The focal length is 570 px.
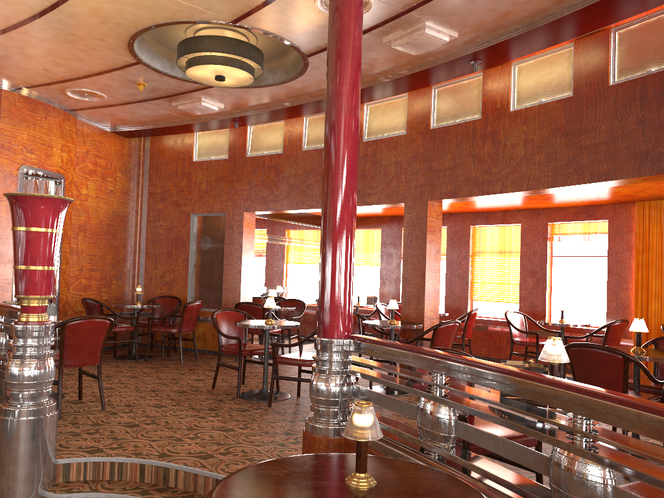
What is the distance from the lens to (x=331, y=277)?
3.27m

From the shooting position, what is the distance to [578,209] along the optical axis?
781 cm

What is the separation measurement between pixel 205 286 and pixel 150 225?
1.40 meters

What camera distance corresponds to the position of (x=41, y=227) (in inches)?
134

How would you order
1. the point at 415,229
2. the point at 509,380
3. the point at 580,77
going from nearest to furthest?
the point at 509,380 < the point at 580,77 < the point at 415,229

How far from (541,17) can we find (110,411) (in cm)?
465

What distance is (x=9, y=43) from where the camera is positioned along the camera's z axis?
205 inches

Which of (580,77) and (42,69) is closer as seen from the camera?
(580,77)

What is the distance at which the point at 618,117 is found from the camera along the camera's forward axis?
4635 mm

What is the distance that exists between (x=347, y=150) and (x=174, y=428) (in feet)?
8.36

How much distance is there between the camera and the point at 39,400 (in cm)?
343

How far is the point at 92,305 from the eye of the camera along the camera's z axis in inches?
282

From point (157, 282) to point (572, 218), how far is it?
6127 millimetres

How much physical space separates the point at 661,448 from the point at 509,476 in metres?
0.67

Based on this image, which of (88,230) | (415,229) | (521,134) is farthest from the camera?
(88,230)

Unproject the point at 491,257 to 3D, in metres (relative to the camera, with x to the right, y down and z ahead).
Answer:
(2.44, 0.01, 8.82)

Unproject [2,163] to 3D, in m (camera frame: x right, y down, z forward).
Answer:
(-3.69, -1.05, 6.43)

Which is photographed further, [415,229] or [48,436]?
[415,229]

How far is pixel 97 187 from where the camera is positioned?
8.06 meters

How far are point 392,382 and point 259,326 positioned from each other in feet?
8.59

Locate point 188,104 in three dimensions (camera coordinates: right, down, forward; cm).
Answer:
(-171, -181, 685)

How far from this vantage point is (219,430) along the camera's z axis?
4371 mm

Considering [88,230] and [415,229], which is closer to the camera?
[415,229]
